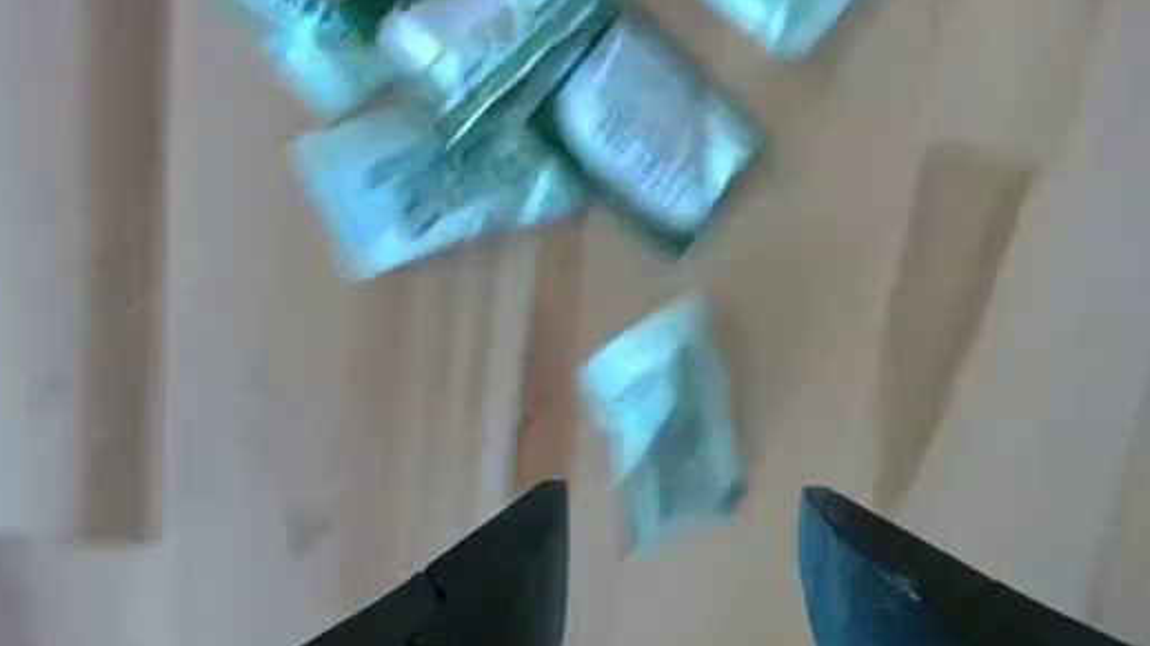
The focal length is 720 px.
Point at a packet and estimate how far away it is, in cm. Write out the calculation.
Pixel: (656, 374)
Opposite edges: (635, 324), (697, 523)
Apparent span = sqrt((697 - 635)^2 + (523 - 324)^2) = 208 px
Actual span: about 5.7 cm
Distance = focal length * actual span / apparent span = 720 * 5.7 / 208 = 19.7 cm
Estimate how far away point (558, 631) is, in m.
0.094
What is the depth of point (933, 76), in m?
0.178
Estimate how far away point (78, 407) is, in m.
0.174
